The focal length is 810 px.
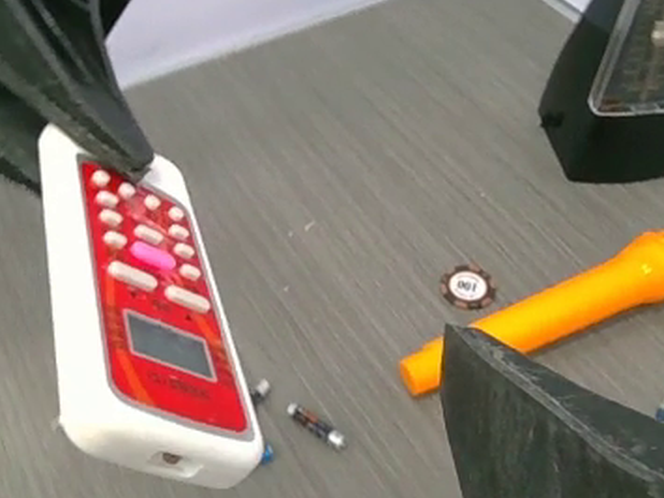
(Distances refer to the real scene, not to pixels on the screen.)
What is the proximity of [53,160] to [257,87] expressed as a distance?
0.55 meters

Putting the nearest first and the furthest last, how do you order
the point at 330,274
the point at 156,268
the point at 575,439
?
1. the point at 575,439
2. the point at 156,268
3. the point at 330,274

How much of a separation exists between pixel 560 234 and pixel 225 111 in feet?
1.03

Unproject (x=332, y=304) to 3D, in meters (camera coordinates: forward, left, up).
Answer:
(0.604, 0.002, -0.041)

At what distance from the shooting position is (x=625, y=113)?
2.151 ft

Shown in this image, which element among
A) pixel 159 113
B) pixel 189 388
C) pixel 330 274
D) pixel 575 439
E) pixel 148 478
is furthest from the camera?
pixel 159 113

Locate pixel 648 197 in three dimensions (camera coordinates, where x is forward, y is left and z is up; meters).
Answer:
(0.685, -0.249, 0.041)

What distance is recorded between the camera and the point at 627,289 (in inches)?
22.77

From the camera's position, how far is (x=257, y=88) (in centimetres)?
77.2

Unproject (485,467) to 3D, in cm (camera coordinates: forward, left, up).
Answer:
(12.8, -2.3, -3.3)

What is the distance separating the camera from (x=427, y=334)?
1.936 feet

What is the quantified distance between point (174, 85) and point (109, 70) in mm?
512

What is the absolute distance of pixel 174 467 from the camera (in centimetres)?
18.7

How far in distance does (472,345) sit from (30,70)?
0.17 meters

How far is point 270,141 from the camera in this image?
0.72 metres

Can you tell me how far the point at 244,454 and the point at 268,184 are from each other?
0.50 meters

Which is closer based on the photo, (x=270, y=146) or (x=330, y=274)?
(x=330, y=274)

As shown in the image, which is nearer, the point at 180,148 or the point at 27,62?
the point at 27,62

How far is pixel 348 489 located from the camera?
20.08 inches

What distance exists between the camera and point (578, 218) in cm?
66.8

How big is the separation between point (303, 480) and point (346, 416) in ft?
0.18

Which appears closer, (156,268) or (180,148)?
(156,268)

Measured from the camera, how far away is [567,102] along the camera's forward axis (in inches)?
27.41
